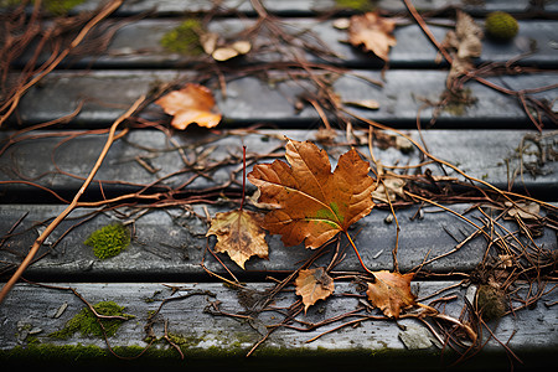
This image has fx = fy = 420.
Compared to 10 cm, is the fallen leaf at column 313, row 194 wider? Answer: no
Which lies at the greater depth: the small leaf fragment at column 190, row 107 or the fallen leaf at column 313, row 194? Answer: the small leaf fragment
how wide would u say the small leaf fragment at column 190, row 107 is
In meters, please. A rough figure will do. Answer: 0.04 m
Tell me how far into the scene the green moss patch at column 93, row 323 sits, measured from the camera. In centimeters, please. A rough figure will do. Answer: 29 cm
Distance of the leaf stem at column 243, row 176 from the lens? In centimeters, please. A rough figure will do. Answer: 32 cm
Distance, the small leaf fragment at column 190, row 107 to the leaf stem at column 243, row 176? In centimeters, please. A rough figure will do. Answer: 12 cm
